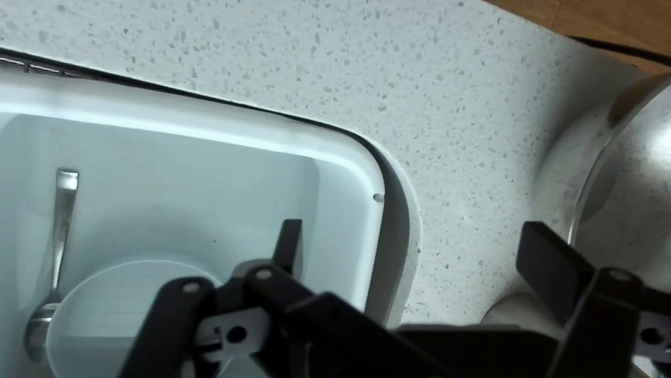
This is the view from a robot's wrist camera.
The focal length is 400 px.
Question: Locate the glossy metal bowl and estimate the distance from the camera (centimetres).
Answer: (633, 183), 33.1cm

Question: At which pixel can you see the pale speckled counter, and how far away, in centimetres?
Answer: (419, 89), 25.7cm

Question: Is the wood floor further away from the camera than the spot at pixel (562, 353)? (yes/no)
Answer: Yes

